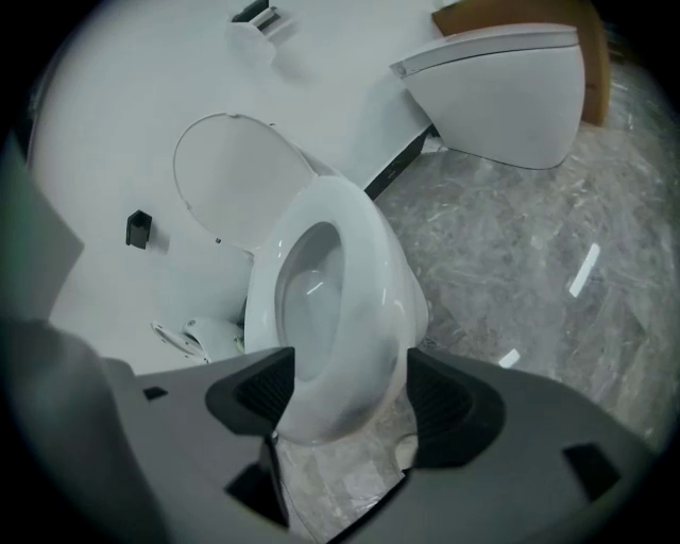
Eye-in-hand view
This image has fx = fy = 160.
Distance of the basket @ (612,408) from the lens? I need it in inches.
no basket visible
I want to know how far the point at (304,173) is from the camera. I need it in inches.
15.1 inches
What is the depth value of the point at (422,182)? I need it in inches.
27.8 inches
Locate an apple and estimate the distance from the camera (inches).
not in the image
